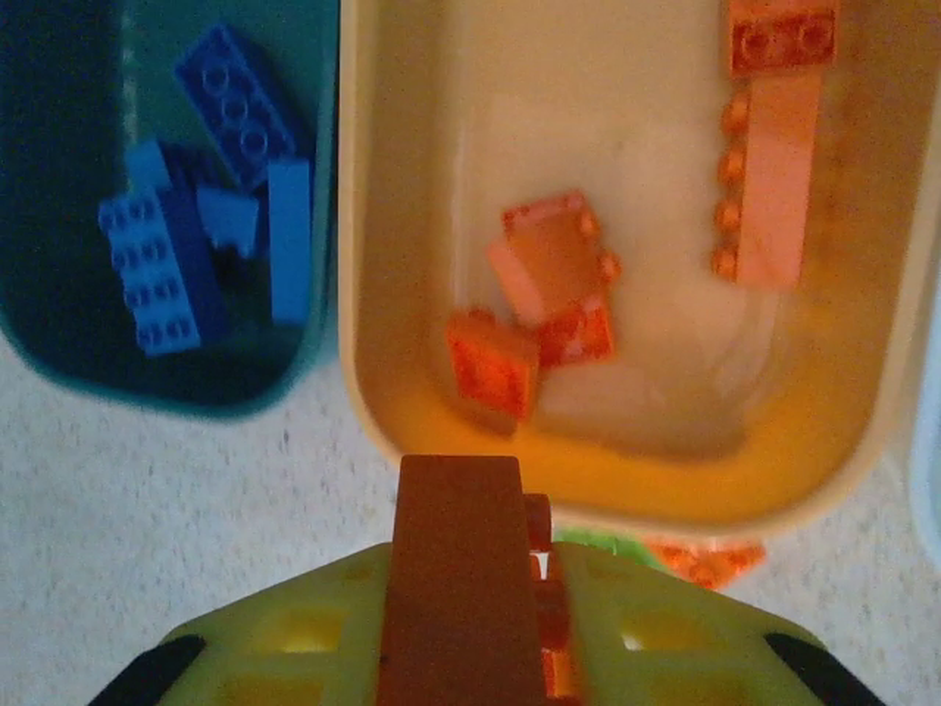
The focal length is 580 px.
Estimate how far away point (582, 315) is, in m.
0.21
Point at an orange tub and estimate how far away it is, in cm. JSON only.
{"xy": [662, 509], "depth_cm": 18.6}
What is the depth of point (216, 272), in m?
0.26
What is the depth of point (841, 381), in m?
0.17
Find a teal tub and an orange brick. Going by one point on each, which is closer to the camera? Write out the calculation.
Teal tub: at (59, 337), depth ≈ 25.2 cm
Orange brick: at (456, 509), depth ≈ 8.7 cm
Depths: 8.7 < 25.2
Closer: orange brick
